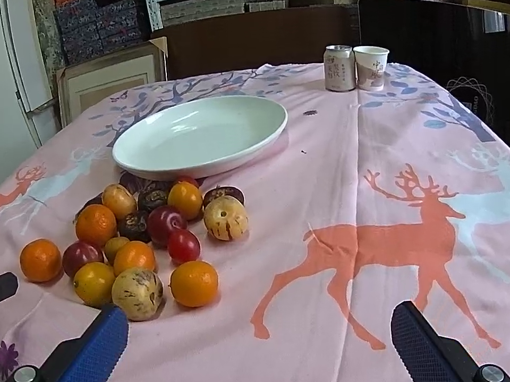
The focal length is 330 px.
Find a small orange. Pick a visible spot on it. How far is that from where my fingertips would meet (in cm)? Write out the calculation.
Where the fingertips would meet: at (264, 304), depth ≈ 12.9 cm
Small orange: at (193, 281), depth ≈ 22.9 cm
Forward = object depth - fingertip depth = 22.9 - 12.9 = 10.0 cm
Right of the fingertips ≈ -5.1 cm
Down from the fingertips ≈ 1.3 cm
Total distance = √(forward² + right² + down²) = √(10.0² + (-5.1)² + 1.3²) = 11.3 cm
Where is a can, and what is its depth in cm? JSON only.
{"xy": [340, 76], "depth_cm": 59.8}
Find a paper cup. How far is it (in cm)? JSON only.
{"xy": [370, 59], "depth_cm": 55.8}
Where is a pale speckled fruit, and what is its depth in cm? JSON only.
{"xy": [136, 288], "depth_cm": 21.7}
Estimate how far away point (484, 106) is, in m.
1.155
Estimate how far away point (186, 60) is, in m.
1.342
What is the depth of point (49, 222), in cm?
36.3
